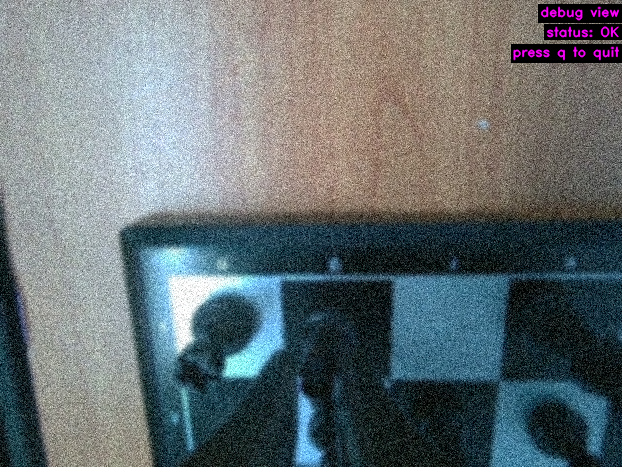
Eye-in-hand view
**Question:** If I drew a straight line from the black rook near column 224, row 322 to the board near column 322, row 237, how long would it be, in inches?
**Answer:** 1.4 inches

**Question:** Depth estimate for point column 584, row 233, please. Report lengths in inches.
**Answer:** 4.0 inches

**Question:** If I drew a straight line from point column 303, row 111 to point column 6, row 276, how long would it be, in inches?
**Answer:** 4.6 inches

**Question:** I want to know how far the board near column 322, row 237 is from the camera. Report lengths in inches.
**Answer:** 4.1 inches

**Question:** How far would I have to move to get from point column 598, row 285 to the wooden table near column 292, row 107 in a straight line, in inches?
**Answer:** 3.9 inches

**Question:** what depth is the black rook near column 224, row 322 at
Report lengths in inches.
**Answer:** 4.0 inches

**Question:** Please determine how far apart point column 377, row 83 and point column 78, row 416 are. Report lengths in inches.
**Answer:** 6.3 inches

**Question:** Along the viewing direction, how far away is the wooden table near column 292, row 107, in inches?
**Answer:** 4.4 inches

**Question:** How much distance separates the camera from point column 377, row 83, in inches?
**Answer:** 4.3 inches

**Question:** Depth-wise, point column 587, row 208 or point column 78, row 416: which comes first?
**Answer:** Point column 587, row 208

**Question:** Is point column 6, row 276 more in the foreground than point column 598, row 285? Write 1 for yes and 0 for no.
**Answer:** 0

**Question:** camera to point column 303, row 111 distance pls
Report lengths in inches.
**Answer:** 4.4 inches

